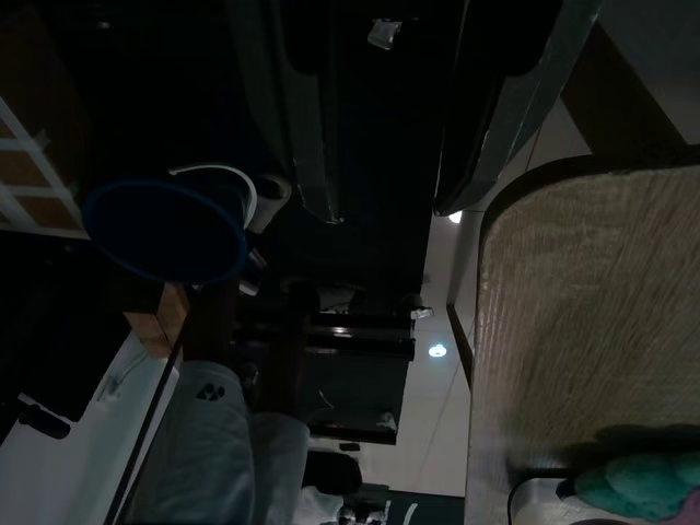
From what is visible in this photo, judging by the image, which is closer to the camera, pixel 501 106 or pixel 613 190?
pixel 501 106

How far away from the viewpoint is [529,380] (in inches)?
8.08

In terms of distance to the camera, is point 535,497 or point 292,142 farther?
point 535,497

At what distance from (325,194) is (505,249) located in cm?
8.5

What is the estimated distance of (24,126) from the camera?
0.669 meters

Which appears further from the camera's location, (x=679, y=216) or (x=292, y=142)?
(x=679, y=216)

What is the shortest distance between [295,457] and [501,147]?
0.957 m

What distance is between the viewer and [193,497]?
0.699 meters

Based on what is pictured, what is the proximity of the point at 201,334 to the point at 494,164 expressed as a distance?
89.0cm

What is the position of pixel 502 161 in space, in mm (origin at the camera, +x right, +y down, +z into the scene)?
(29, -20, 83)

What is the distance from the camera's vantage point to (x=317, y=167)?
0.260 feet

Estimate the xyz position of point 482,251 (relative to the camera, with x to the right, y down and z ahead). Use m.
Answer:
(0.046, -0.006, 0.152)

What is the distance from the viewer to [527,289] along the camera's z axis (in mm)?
161

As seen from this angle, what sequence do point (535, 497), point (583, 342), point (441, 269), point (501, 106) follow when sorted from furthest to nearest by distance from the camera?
point (441, 269) → point (535, 497) → point (583, 342) → point (501, 106)

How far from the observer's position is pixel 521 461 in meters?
0.285

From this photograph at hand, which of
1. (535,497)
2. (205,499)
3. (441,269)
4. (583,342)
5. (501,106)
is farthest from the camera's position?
(441,269)

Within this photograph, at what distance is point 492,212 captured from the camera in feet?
0.466

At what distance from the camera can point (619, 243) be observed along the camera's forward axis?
0.141 meters

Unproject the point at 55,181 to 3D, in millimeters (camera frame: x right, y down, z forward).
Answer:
(-507, -149, 755)

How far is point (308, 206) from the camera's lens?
97mm

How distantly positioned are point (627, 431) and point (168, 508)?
0.685m

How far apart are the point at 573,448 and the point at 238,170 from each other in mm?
727

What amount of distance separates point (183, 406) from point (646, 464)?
2.337ft
